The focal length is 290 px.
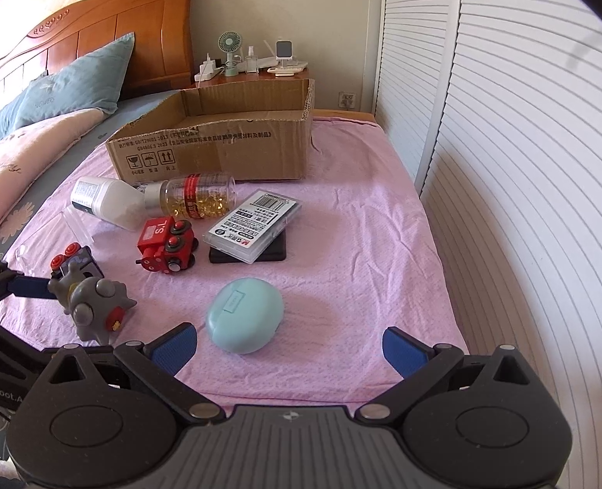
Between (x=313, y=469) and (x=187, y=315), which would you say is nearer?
(x=313, y=469)

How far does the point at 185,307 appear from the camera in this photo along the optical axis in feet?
0.696

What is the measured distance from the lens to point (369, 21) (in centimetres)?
101.6

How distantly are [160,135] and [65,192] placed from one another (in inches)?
9.56

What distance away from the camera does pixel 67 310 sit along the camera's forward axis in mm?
178

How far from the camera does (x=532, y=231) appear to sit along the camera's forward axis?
1.012ft

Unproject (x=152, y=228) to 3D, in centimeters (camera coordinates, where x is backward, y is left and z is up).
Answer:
(-24.2, 13.7, 1.7)

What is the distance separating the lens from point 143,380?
0.201 feet

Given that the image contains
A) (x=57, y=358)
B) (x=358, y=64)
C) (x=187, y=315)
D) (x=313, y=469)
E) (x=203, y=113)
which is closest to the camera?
(x=313, y=469)

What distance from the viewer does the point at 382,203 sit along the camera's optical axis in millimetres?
304

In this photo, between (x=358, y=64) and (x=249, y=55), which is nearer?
(x=249, y=55)

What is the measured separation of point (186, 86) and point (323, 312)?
1.229 metres

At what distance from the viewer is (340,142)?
42.1 centimetres

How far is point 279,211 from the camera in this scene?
26.7cm

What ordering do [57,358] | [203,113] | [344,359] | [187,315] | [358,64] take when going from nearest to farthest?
[57,358] < [344,359] < [187,315] < [203,113] < [358,64]

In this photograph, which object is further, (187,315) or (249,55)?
(249,55)

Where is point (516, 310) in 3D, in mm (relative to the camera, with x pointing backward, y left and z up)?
(-335, -323, -92)

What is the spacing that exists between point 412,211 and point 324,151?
0.544 ft

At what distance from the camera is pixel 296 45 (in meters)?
1.126

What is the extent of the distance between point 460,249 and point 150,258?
0.547m

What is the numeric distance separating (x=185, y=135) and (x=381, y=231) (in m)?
0.233

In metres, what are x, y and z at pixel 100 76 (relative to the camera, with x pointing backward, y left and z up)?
(-0.809, 0.798, 0.697)

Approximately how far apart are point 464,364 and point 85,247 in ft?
1.008
